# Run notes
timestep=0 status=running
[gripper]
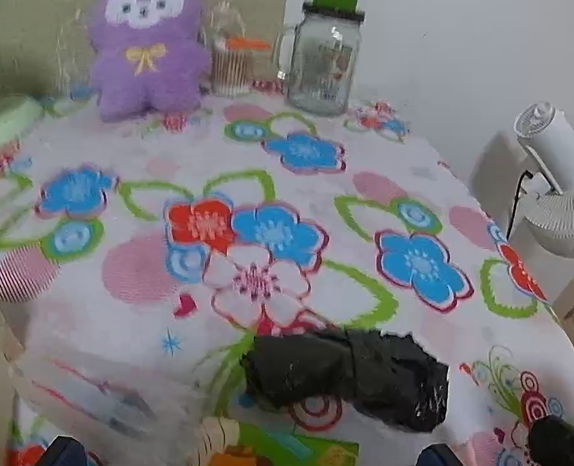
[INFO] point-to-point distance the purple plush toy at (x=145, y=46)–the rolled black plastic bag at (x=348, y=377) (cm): 40.5
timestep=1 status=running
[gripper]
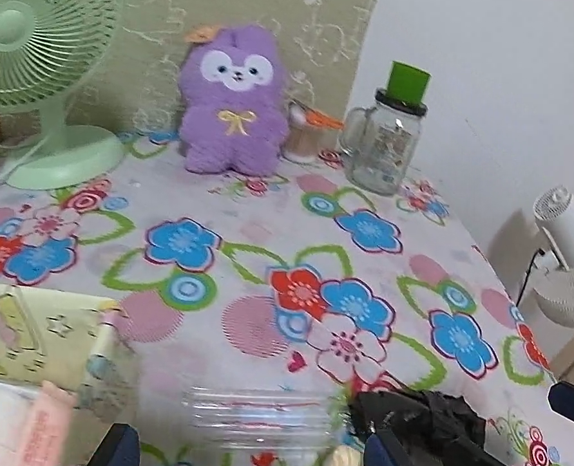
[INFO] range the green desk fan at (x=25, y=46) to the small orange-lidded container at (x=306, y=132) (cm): 37.8
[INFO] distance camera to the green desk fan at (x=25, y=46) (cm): 28.6
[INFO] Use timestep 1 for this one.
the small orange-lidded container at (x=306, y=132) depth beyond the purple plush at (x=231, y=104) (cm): 7.9
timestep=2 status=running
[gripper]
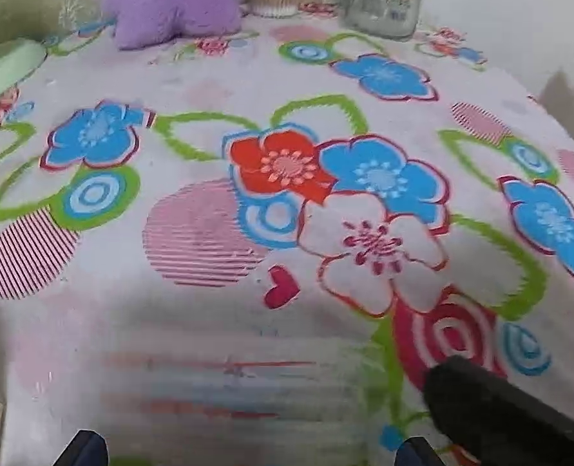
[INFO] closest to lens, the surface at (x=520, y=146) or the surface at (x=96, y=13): surface at (x=520, y=146)
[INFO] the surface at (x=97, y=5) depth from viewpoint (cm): 39.9
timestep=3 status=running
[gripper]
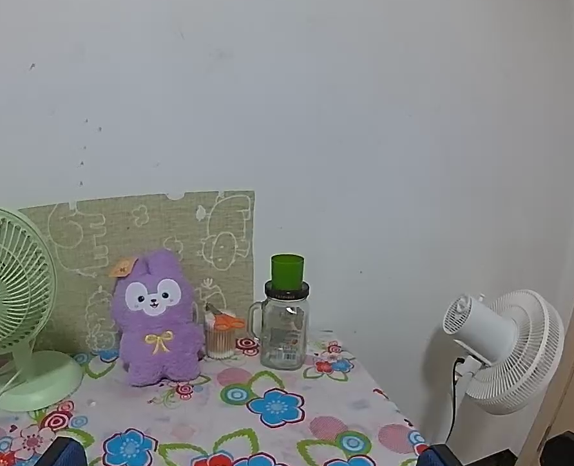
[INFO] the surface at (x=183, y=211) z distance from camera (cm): 68.4
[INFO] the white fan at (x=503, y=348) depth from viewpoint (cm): 73.2
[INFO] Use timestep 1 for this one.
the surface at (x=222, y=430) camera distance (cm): 22.8
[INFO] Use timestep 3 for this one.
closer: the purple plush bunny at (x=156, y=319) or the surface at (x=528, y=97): purple plush bunny at (x=156, y=319)
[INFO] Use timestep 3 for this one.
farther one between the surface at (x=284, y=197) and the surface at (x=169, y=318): surface at (x=284, y=197)
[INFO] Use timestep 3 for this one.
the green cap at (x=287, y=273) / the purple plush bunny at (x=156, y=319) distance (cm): 21.9
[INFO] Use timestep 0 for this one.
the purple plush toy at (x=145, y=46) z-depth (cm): 39.5
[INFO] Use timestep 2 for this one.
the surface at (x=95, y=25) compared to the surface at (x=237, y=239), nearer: surface at (x=237, y=239)
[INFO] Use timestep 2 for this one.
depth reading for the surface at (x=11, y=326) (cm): 13.5
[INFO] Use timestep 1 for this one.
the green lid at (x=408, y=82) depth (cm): 47.9
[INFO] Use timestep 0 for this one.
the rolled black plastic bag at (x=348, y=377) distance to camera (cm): 16.6
